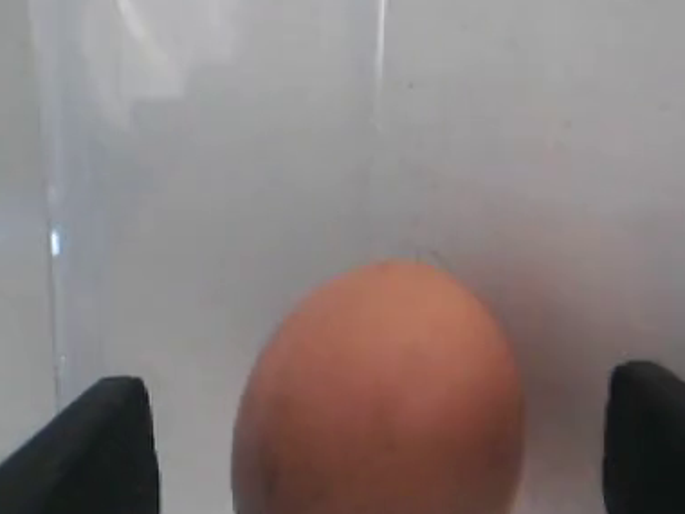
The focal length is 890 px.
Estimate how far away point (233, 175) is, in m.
0.19
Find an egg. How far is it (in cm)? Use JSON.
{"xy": [379, 428], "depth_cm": 11.2}
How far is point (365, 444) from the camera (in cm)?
11.2
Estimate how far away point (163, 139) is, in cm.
20.7
